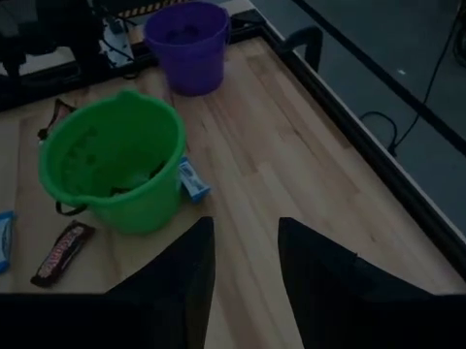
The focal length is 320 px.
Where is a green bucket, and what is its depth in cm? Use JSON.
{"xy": [112, 150], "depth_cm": 44.1}
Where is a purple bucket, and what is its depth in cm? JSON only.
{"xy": [187, 28], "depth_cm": 60.6}
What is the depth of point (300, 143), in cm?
50.3
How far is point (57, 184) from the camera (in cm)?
34.9
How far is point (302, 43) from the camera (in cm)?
63.0
